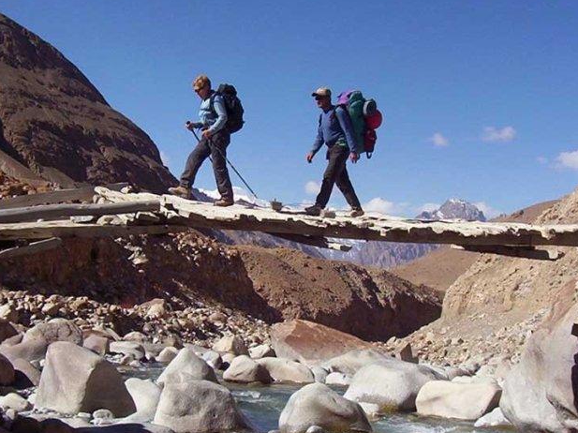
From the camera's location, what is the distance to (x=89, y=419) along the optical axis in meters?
10.3

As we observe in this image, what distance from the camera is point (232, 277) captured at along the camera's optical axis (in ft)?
122

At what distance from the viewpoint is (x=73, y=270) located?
27.8 m

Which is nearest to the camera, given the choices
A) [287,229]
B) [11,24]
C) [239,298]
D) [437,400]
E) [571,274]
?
[287,229]

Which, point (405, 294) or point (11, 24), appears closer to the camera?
point (405, 294)

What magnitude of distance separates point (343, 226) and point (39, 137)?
5177 cm

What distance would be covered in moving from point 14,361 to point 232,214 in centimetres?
789

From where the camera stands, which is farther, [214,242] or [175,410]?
[214,242]

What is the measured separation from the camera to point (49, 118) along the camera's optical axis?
192 feet

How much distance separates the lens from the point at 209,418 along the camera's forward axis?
10634 millimetres

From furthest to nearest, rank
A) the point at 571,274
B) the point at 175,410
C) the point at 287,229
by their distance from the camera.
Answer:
the point at 571,274, the point at 175,410, the point at 287,229

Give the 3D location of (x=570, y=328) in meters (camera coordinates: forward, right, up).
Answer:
(9.84, 3.43, -1.37)

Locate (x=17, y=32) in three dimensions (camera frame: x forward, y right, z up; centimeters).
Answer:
(6881, -2293, 1553)

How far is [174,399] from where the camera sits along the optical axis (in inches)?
418

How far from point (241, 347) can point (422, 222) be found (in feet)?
47.8

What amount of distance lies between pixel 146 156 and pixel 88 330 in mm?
48100

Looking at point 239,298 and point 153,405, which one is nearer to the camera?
point 153,405

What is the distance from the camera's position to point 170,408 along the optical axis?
10547 millimetres

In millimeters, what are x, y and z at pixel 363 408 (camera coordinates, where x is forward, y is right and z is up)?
(12678, 1163, -3011)

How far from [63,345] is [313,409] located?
359 cm

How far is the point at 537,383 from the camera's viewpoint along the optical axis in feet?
33.6

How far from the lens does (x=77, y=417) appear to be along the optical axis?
405 inches

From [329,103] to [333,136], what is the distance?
1.19 feet
